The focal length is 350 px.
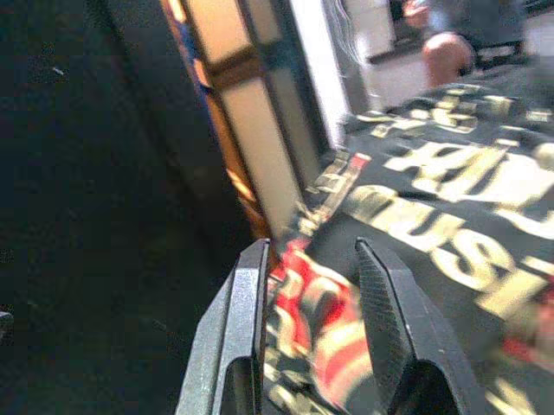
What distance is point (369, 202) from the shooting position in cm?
21.8

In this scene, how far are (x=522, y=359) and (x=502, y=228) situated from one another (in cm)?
5.4

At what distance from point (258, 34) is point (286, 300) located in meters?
0.920

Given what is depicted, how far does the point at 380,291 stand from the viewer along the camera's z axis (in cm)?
8.9

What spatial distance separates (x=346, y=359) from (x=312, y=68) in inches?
41.59

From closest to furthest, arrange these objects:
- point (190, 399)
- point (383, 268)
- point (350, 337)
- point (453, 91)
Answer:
point (190, 399)
point (383, 268)
point (350, 337)
point (453, 91)

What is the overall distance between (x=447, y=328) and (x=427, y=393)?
14mm

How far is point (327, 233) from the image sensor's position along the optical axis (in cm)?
22.5

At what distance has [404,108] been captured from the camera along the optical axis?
273 millimetres

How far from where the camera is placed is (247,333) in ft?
0.239

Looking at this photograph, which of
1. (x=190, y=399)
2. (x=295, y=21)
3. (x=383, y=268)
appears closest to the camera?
(x=190, y=399)

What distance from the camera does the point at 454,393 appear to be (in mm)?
62

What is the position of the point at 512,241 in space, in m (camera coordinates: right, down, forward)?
(0.102, 0.017, 0.152)

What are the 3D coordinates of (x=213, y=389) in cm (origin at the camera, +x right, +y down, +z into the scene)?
(-1.2, 3.4, 6.4)

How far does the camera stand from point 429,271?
0.520 feet

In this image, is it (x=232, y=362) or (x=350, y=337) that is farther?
(x=350, y=337)

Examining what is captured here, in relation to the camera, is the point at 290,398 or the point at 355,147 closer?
the point at 290,398

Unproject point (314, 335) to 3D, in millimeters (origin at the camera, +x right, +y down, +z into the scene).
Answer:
(20, 71, 189)

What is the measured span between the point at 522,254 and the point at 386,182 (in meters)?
0.090

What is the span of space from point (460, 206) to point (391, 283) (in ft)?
0.379

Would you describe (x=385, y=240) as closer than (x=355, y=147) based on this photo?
Yes

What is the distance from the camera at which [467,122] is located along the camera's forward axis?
22.5 centimetres

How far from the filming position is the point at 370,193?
22.3 cm
